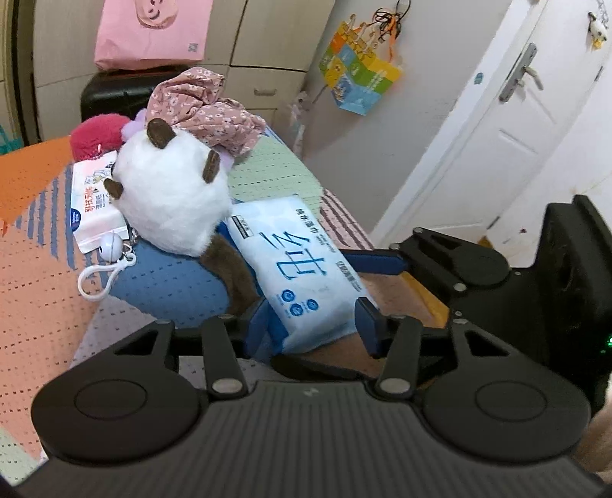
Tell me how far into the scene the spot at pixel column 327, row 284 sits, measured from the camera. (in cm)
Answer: 17.7 cm
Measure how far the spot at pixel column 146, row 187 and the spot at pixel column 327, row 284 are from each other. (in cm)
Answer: 12.0 cm
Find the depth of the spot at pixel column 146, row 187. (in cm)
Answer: 13.2 cm
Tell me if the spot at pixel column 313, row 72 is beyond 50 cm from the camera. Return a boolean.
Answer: true
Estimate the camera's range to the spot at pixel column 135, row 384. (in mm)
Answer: 54 mm
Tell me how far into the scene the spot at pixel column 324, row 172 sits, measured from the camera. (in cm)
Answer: 104.9 cm
